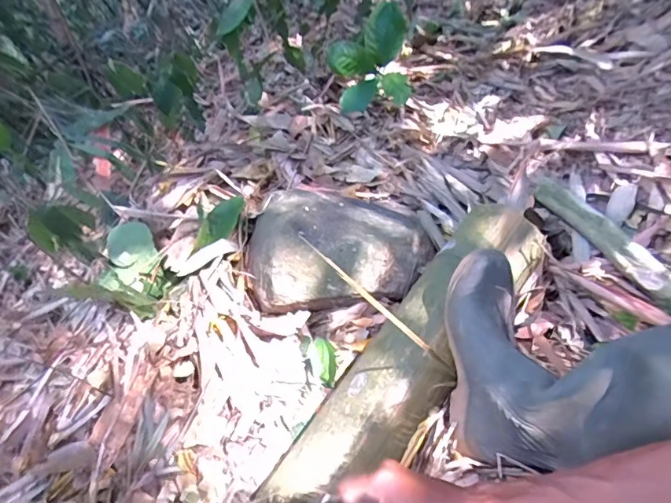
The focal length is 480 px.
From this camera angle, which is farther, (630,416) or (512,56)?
(512,56)

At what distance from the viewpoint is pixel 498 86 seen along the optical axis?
47.87 inches

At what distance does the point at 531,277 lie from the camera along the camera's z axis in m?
0.67

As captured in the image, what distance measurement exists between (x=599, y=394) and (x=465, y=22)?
1495mm

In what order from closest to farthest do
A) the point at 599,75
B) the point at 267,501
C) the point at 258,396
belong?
the point at 267,501 → the point at 258,396 → the point at 599,75

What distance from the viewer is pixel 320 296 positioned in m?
0.70

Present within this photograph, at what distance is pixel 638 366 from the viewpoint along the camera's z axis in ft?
1.44

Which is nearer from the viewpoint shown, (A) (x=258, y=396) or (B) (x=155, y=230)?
(A) (x=258, y=396)

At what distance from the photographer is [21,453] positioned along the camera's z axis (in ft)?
2.67

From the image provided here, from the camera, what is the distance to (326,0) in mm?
2428

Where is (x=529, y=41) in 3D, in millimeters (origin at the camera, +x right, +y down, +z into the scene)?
(565, -612, 1401)

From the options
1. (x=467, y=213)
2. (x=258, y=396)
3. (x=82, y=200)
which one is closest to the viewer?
(x=258, y=396)

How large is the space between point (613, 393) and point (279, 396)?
1.364 feet

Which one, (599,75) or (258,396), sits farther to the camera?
(599,75)

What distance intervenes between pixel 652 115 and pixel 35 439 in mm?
1260

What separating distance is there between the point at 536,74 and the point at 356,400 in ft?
3.42

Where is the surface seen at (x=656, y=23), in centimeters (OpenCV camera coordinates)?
(81.0, -57.7, 121.6)

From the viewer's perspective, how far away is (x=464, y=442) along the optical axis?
59.0cm

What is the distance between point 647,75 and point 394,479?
107.6 cm

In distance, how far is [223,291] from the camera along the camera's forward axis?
0.77 m

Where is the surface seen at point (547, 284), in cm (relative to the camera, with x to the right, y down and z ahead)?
(31.1, 4.9, 70.6)

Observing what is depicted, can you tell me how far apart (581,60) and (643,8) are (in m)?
0.28

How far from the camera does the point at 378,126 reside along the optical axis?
1134 millimetres
